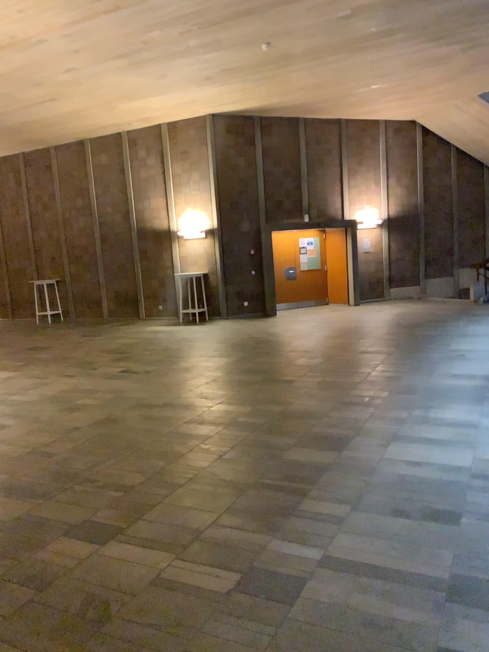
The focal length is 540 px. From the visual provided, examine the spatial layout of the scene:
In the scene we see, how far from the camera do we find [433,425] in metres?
4.48

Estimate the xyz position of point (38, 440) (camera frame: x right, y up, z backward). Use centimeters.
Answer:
(-182, -108, -478)

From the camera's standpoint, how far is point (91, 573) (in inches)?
106

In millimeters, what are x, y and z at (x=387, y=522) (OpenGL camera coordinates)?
(794, -1124, -2984)

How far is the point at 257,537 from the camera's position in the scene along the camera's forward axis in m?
2.93

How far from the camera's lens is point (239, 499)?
340 centimetres

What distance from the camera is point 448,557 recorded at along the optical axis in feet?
8.57

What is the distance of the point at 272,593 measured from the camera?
2439mm

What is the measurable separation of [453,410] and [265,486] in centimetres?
217

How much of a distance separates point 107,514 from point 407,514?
178cm

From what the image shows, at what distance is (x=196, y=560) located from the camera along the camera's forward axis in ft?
9.02

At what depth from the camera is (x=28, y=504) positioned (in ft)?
11.5

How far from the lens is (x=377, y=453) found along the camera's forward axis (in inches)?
157

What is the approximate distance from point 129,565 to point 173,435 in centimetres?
197

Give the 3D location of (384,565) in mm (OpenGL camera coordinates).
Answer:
(678, -1184, -2592)
